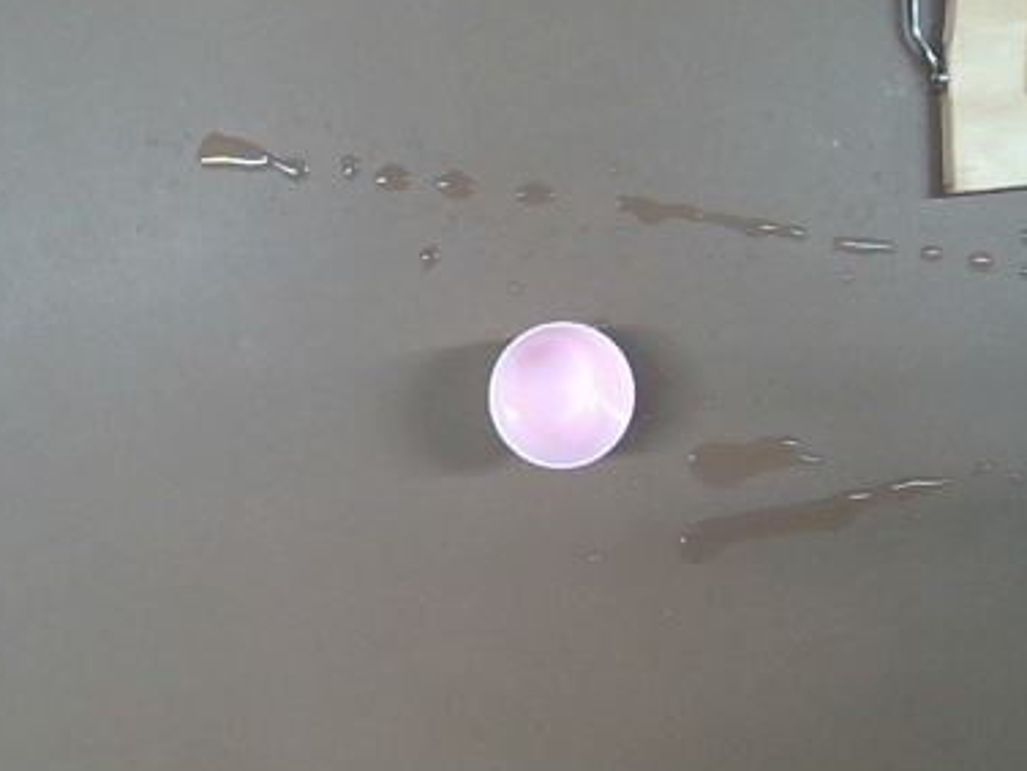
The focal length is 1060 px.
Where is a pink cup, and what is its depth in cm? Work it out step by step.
Location: (559, 380)
Edge pixels: (488, 395), (633, 395)
Size in pixels = 633 − 488 = 145 px
Real size ≈ 8.0 cm
Distance = focal length × real size ÷ size in pixels = 1060 × 8.0 ÷ 145 = 58.5 cm
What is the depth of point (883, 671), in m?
0.665
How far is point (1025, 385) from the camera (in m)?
0.633
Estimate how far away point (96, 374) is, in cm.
63.9
